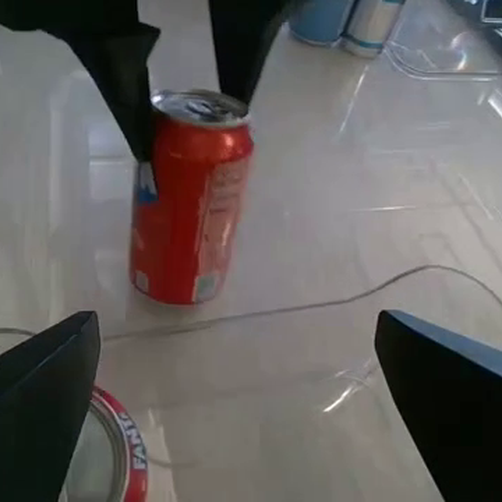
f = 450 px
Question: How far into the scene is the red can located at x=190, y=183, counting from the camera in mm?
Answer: 231

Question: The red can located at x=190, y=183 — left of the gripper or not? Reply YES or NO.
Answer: YES

